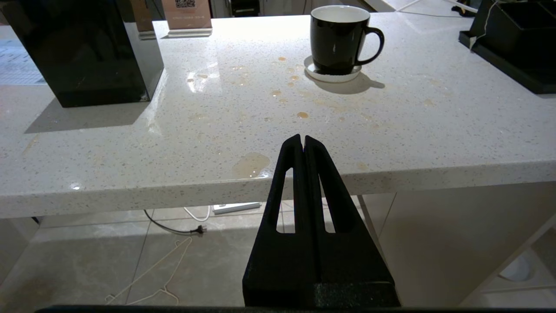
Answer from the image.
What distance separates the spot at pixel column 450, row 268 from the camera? 68.8 centimetres
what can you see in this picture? a black mug on a white coaster, a black box-like object, a small stand with a qr code, brownish spills on a speckled white counter, and some cables on the floor below.
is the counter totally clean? no, there are spills on it
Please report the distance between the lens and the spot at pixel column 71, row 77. 39.9 centimetres
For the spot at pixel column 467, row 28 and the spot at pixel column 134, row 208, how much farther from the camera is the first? 34.3 centimetres
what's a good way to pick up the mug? grip the handle, keep it upright
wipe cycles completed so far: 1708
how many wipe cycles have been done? 1708 wipe cycles
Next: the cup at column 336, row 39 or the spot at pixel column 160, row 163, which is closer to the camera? the spot at pixel column 160, row 163
